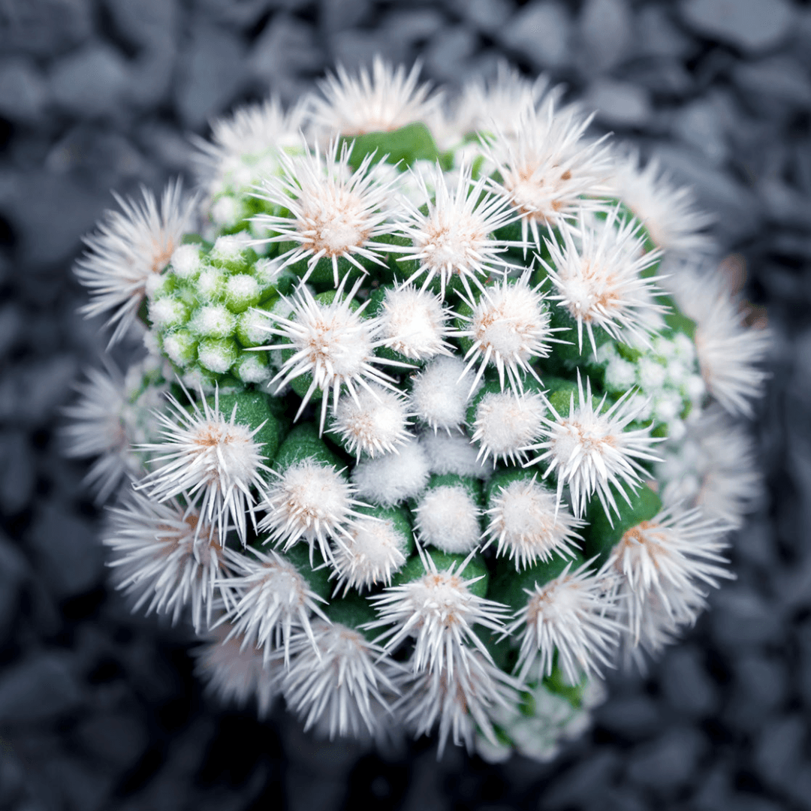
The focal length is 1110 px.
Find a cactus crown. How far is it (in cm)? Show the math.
Position in the image: (419, 411)
Edge pixels: (215, 128), (614, 658)
Size in pixels = √((614 - 215)² + (658 - 128)²) = 663 px
Real size ≈ 4.6 cm
Depth = focal length × real size / size in pixels = 1110 × 4.6 / 663 = 7.7 cm
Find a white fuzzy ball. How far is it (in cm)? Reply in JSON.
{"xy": [393, 475], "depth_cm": 7.3}
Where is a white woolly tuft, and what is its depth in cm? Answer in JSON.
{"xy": [326, 209], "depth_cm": 7.2}
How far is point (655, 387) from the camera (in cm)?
7.7
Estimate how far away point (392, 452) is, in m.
0.07
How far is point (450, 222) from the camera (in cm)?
7.2
